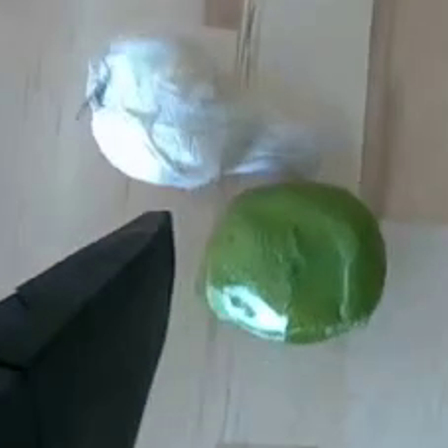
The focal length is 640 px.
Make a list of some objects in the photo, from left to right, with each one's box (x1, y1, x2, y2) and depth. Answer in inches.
- crumpled white plastic bag: [87, 37, 320, 189], 6.3 in
- green round fruit: [203, 182, 387, 343], 6.3 in

